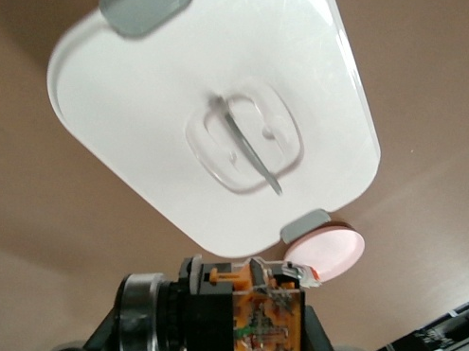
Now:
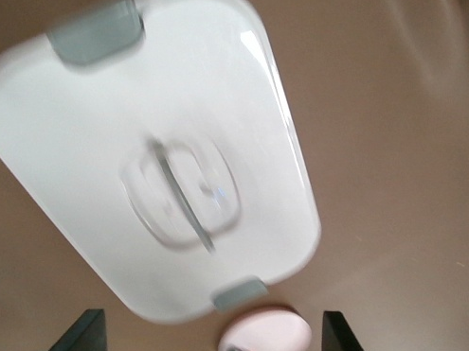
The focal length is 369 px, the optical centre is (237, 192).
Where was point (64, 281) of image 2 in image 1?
[135, 227]
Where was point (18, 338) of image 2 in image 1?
[104, 278]
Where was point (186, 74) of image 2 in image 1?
[241, 22]
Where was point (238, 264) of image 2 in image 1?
[303, 199]
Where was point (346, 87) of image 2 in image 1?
out of view
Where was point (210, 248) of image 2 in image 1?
[277, 188]
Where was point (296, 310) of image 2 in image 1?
[350, 226]
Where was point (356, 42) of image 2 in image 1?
out of view
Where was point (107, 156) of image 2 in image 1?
[172, 118]
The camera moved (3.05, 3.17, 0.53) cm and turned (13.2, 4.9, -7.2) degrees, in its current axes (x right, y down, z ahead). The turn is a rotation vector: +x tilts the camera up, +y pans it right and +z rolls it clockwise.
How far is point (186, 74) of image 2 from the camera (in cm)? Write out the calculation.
Same point in image 1: (241, 22)
Lens distortion: small
Without the rotation = (241, 22) rotated by (-13.2, -4.9, 7.2) degrees = (225, 116)
Shift in y = 116 − 74 = 42 px
Pixels from centre = 116 − 192 = -76 px
Depth = (focal length × move down − pixels from centre × move ahead) / shift = (369 × 3.17 − (-76) × 0.53) / 42 = (1169.73 − (-40.28)) / 42 = 1210.01 / 42 = 28.8 cm
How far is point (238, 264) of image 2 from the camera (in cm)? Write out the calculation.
Same point in image 1: (303, 199)
Lens distortion: small
Without the rotation = (303, 199) rotated by (-13.2, -4.9, 7.2) degrees = (266, 292)
Shift in x = 266 − 238 = 28 px
Pixels from centre = 266 − 237 = 29 px
Depth = (focal length × move right − pixels from centre × move ahead) / shift = (369 × 3.05 − 29 × 0.53) / 28 = (1125.45 − 15.37) / 28 = 1110.08 / 28 = 39.6 cm
